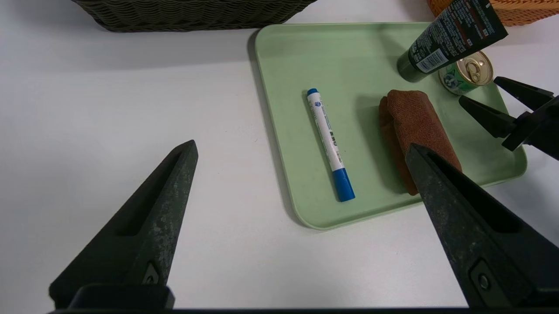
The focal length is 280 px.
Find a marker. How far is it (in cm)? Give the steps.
Location: (344, 190)
Endpoints: (310, 89), (347, 200)
Apparent size = sqrt((347 - 310)**2 + (200 - 89)**2) = 117 px
Actual size ~ 14.3 cm
Depth = focal length * actual size / apparent size = 280 * 14.3 / 117 = 34.2 cm
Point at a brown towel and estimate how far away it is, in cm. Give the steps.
Location: (410, 122)
Endpoints: (388, 149), (441, 124)
Apparent size = sqrt((441 - 388)**2 + (149 - 124)**2) = 59 px
Actual size ~ 6.8 cm
Depth = focal length * actual size / apparent size = 280 * 6.8 / 59 = 32.3 cm
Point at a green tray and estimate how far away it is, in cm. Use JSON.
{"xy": [334, 58], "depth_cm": 39.3}
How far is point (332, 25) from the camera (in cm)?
39.4
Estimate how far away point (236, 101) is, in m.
0.339
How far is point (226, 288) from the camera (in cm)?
28.2
